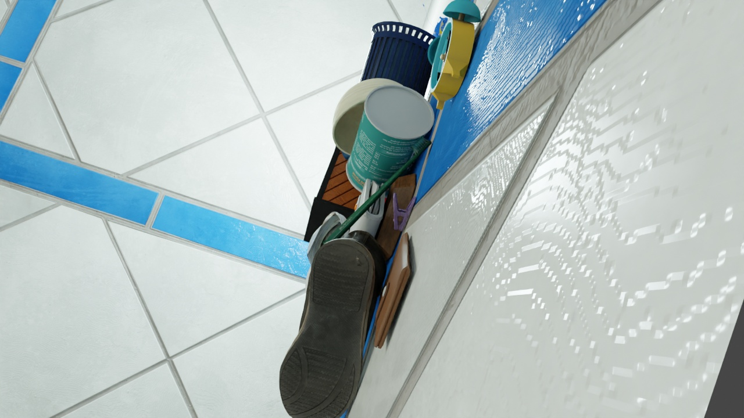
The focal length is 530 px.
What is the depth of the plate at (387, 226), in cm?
74.3
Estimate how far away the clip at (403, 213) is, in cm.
66.0
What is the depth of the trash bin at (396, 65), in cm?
99.6
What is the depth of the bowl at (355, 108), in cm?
86.3
